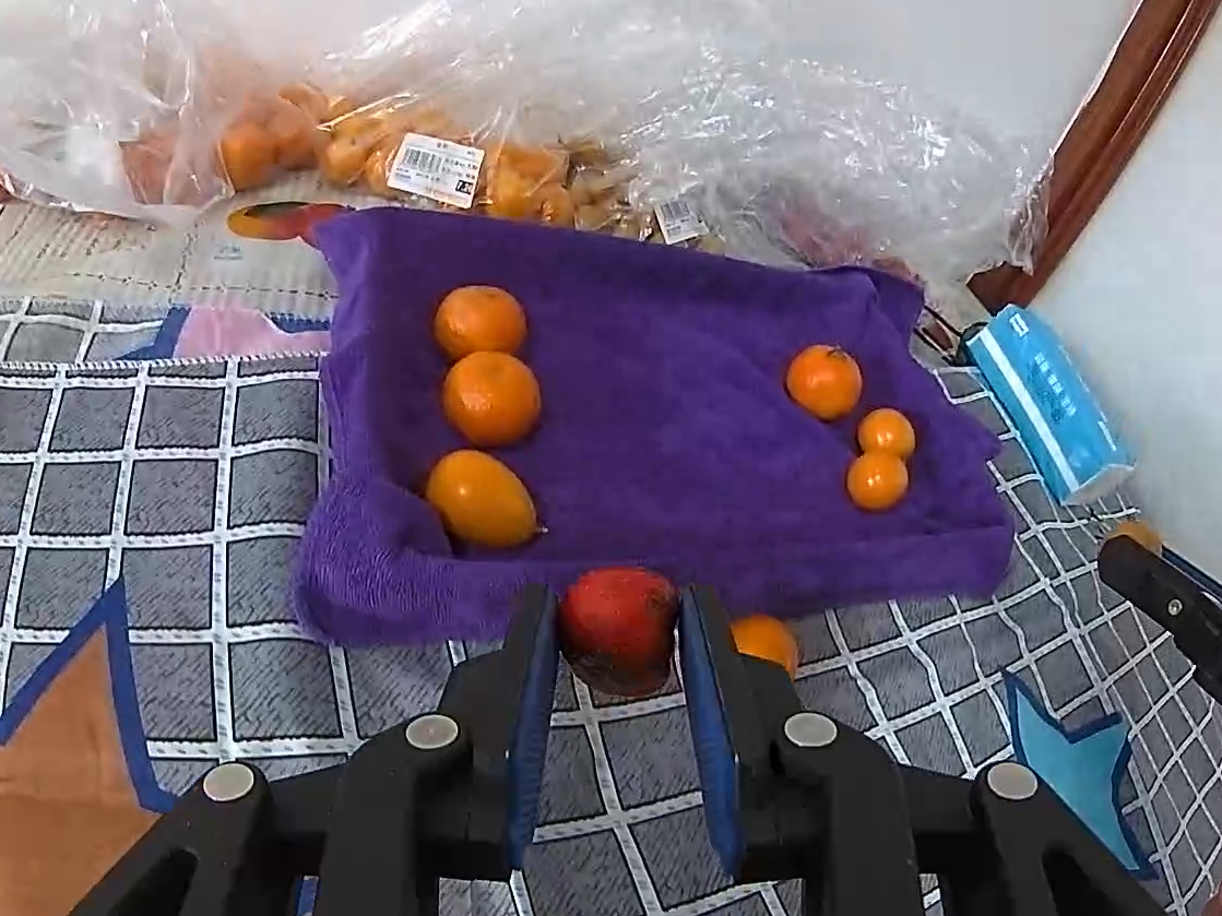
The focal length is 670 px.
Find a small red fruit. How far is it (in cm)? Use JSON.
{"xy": [618, 613], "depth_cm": 11.1}
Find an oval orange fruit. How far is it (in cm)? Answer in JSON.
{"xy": [825, 381], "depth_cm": 35.9}
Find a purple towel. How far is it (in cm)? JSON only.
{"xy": [673, 455], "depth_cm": 31.8}
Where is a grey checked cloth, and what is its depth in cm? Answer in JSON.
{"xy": [55, 485], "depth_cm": 19.2}
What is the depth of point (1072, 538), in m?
0.40
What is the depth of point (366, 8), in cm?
36.8
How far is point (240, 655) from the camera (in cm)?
18.5
